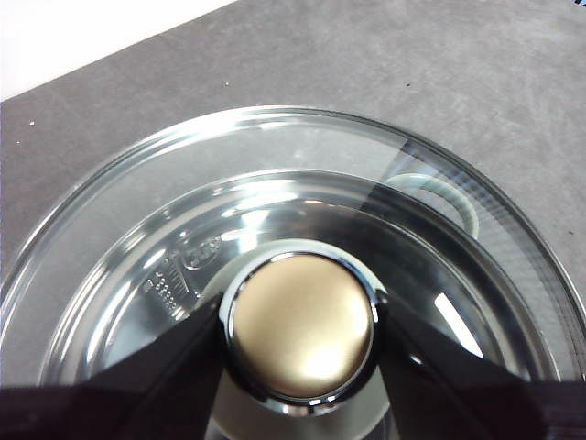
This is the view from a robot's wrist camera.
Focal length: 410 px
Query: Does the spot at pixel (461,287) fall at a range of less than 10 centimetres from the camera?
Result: nope
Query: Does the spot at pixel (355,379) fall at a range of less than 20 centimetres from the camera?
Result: yep
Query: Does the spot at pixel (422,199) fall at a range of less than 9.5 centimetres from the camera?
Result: nope
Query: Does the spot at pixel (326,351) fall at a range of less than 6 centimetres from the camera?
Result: nope
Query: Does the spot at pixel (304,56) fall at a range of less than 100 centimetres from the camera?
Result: yep
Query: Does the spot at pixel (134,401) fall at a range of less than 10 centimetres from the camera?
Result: yep
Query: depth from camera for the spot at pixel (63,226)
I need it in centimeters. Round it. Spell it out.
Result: eighteen centimetres
